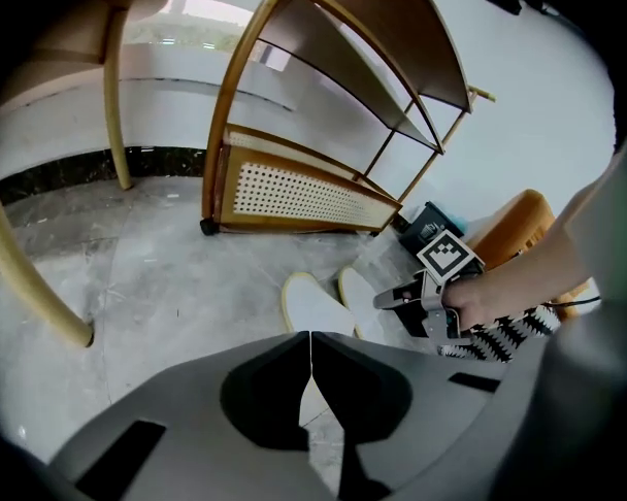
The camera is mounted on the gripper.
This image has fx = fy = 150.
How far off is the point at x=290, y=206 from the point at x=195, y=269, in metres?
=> 0.227 metres.
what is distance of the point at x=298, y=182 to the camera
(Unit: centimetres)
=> 30.2 centimetres.
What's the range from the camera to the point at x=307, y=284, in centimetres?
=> 30.8 centimetres.
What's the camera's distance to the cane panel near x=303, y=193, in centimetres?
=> 32.4 centimetres.
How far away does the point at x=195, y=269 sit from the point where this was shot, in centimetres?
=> 23.3 centimetres.
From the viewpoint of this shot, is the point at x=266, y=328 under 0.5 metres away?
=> Yes.
